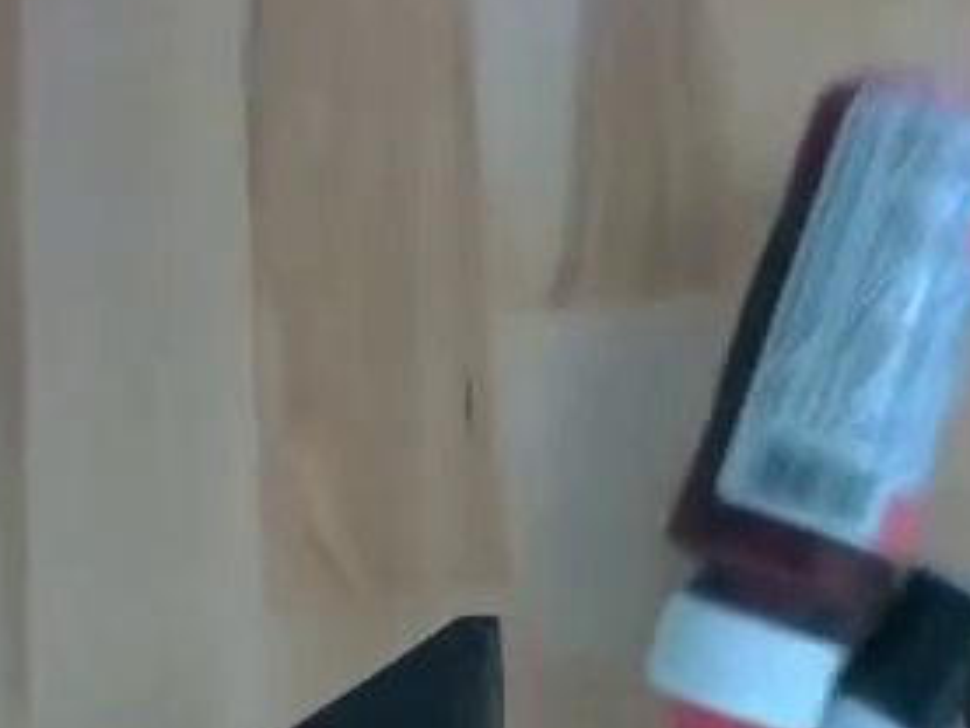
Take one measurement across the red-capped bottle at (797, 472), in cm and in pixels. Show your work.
True size ≈ 3.3 cm
Edges: (701, 440), (917, 512)
Apparent size = √((917 - 701)² + (512 - 440)²) = 228 px
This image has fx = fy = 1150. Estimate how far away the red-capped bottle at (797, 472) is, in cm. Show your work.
Distance from the camera = focal length × true size / apparent size = 1150 × 3.3 / 228 = 16.6 cm
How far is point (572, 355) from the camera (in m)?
0.198
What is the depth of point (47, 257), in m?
0.209
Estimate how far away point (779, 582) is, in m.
0.160
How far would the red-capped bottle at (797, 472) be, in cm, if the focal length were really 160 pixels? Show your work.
Distance from the camera = focal length × true size / apparent size = 160 × 3.3 / 228 = 2.3 cm
